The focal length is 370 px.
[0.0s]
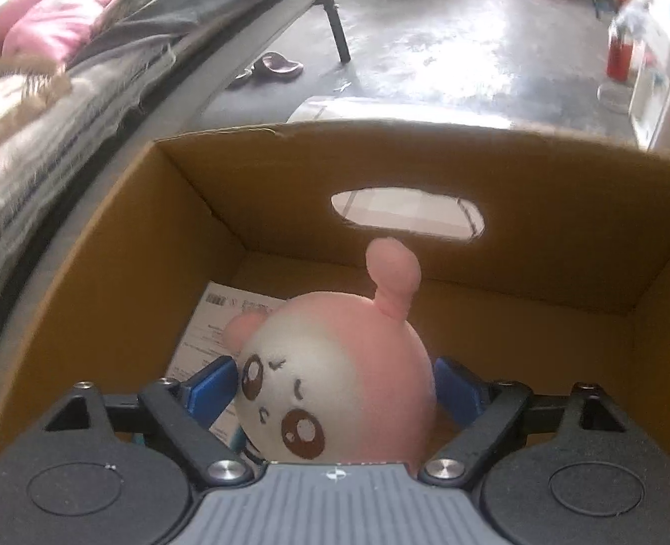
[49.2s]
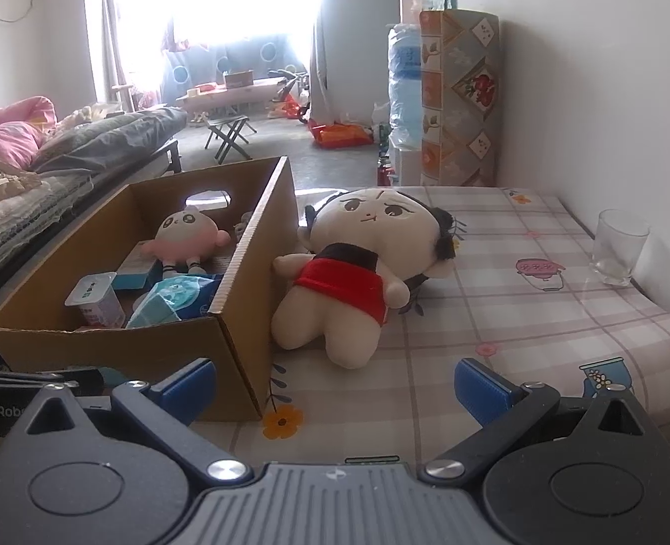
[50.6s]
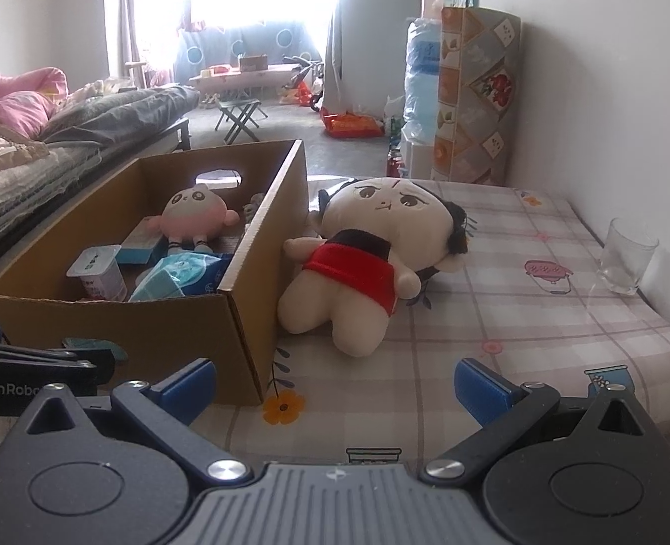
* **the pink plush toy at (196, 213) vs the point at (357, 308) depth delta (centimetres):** 15
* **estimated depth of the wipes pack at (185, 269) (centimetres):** 36
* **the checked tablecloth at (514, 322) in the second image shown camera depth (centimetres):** 35
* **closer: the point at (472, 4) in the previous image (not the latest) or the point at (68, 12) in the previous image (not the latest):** point at (472, 4) in the previous image (not the latest)
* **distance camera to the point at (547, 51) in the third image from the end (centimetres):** 96
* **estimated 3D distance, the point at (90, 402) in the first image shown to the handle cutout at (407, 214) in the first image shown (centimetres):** 16
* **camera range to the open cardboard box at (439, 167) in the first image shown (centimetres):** 15
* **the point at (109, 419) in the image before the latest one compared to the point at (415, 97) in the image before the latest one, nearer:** point at (109, 419) in the image before the latest one
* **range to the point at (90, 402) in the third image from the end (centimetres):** 7
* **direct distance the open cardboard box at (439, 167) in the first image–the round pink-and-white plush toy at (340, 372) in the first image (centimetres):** 9
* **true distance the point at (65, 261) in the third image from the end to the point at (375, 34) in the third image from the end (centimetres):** 144
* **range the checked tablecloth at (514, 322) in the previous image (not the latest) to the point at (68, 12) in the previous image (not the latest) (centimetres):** 357
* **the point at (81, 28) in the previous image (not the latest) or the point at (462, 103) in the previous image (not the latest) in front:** point at (462, 103) in the previous image (not the latest)
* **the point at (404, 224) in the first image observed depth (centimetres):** 18
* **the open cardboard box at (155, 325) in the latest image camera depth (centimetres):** 23
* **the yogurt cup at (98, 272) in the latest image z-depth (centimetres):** 35
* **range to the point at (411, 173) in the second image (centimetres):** 110
